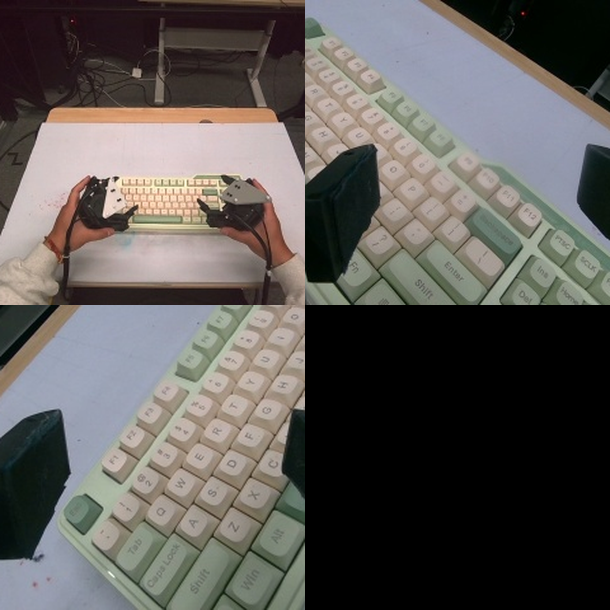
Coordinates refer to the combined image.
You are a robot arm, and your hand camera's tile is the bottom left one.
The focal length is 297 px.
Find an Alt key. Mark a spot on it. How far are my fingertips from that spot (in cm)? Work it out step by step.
Where the fingertips would meet: pixel (173, 434), depth ≈ 10.8 cm
Alt key: pixel (277, 539), depth ≈ 13.4 cm
Ahead = object depth - fingertip depth = 13.4 - 10.8 = 2.6 cm
Right of the fingertips ≈ 4.8 cm
Down from the fingertips ≈ 4.7 cm
Total distance = √(ahead² + right² + down²) = √(2.6² + 4.8² + 4.7²) = 7.2 cm
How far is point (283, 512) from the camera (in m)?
0.14
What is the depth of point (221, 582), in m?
0.14
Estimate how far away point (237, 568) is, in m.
0.14
